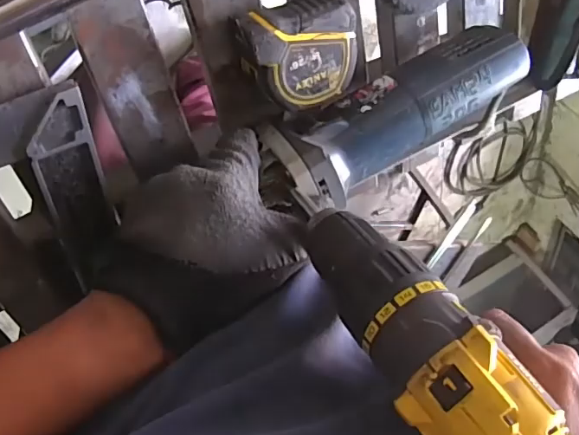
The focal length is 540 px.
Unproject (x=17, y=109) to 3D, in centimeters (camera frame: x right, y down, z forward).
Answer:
(-16.9, -6.9, 29.8)

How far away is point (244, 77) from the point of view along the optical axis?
0.371 m

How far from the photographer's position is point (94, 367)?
0.905ft

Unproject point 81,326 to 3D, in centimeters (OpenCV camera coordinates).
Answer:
(-12.1, 6.3, 29.1)

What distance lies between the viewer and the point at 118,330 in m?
0.290

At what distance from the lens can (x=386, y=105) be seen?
38.0cm

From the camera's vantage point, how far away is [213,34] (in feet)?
1.113

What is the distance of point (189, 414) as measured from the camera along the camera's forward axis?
25.5cm

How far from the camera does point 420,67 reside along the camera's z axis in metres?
0.389

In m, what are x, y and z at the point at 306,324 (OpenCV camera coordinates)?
(0.010, 0.061, 0.304)

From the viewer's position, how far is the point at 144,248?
1.000 ft

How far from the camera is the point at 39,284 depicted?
1.281 ft
